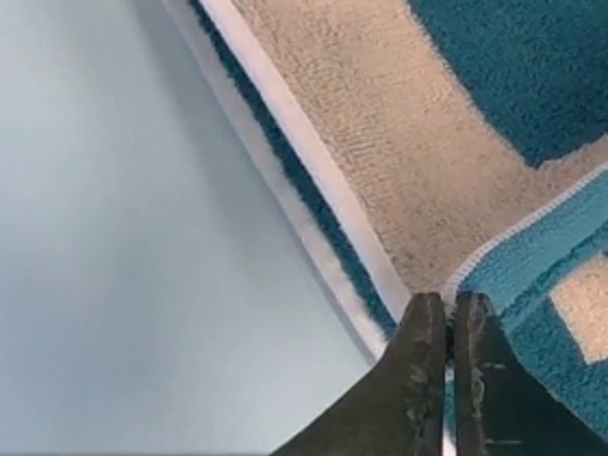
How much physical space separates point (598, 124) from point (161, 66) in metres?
0.129

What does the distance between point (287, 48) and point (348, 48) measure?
0.058 feet

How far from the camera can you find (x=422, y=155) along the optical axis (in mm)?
241

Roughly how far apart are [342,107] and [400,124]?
1.8 cm

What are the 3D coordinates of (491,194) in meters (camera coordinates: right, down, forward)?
(0.055, -0.010, 0.240)

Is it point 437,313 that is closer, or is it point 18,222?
point 437,313

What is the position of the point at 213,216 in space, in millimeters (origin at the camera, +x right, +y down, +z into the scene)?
(-26, -4, 250)

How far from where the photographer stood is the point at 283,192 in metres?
0.249

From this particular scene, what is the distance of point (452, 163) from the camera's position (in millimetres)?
241

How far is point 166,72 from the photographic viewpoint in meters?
0.250

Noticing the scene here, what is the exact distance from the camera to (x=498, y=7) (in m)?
0.238

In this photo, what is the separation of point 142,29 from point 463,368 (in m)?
0.177

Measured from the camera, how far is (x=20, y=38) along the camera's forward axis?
0.823ft

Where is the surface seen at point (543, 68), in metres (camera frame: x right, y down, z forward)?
(0.070, -0.048, 0.237)

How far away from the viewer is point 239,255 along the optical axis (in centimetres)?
25.0

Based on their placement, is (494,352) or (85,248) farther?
(85,248)

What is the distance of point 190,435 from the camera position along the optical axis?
25.2cm

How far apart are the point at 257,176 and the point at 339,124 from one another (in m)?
0.029

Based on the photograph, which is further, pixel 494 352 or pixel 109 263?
pixel 109 263

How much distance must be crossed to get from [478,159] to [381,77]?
0.037m

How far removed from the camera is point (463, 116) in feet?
0.787
